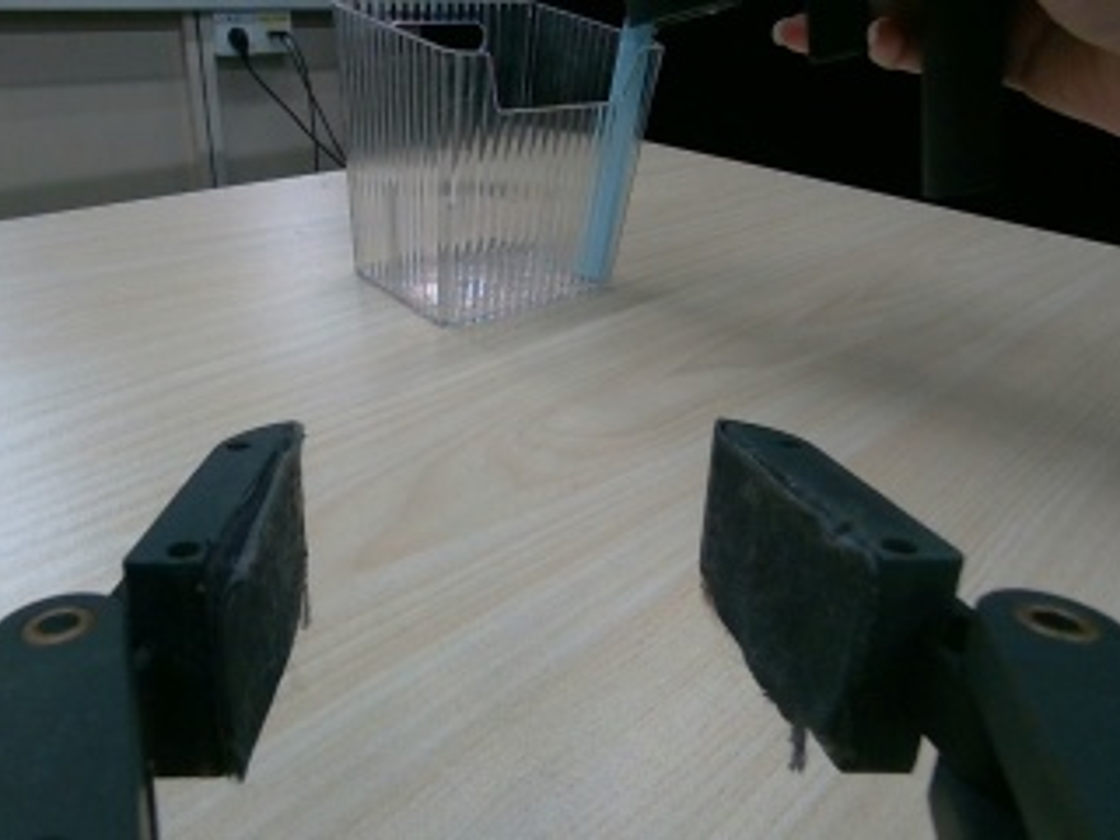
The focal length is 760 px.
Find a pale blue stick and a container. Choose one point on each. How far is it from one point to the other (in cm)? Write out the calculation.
Pale blue stick: pixel (631, 68), depth ~ 30.6 cm
Container: pixel (488, 180), depth ~ 28.7 cm
Offset across the image ~ 7.8 cm
Depth offset = 30.6 - 28.7 = 1.9 cm
Distance = sqrt(offset across the image**2 + depth offset**2) = sqrt(7.8**2 + 1.9**2) = 8.0 cm
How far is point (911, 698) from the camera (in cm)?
7.0
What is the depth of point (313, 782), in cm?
14.1
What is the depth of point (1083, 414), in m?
0.279
